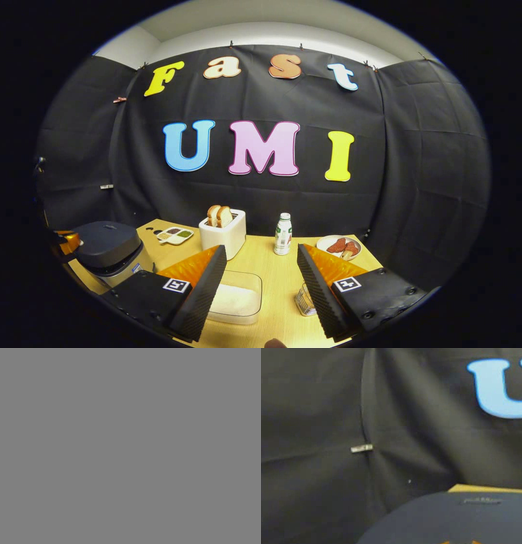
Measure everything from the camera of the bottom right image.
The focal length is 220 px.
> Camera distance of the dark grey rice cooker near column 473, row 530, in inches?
About 6.4 inches from the camera.
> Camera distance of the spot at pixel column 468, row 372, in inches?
About 28.5 inches from the camera.
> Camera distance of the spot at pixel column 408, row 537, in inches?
About 7.0 inches from the camera.
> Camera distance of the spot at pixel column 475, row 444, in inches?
About 30.3 inches from the camera.
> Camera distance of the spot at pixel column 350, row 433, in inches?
About 39.0 inches from the camera.
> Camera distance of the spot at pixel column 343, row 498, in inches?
About 38.3 inches from the camera.
